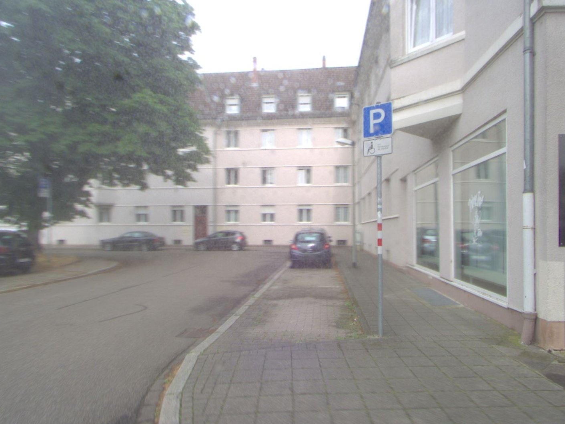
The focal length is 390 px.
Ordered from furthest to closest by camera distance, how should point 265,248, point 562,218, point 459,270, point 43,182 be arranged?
point 265,248
point 43,182
point 459,270
point 562,218

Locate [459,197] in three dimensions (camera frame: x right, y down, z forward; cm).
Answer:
(356, -27, 797)

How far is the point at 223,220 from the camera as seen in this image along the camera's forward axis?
108 ft

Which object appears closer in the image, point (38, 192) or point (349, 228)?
point (38, 192)

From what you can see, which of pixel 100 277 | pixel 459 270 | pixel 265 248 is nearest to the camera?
pixel 459 270

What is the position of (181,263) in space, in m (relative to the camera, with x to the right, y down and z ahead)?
(-4.59, 2.24, 17.61)

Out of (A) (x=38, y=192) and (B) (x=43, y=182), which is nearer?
(B) (x=43, y=182)

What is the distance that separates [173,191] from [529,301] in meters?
31.2

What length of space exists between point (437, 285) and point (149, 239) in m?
24.3

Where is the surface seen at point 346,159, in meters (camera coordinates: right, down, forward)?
(5.14, -4.10, 32.00)

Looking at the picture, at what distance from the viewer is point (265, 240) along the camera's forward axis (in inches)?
1281

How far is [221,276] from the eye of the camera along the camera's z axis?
42.7 ft

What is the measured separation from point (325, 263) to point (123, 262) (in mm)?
9869

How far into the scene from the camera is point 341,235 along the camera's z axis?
104ft

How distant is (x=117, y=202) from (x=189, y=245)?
733 centimetres

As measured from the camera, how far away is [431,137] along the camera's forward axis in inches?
361

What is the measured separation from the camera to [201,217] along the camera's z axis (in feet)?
109

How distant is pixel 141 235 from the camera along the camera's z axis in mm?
30337

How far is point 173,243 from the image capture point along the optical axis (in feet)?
109

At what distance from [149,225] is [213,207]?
5.83 metres

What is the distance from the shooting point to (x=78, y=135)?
15.2 metres

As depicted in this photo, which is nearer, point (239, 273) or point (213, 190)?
point (239, 273)

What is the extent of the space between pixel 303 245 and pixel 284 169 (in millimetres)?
17883
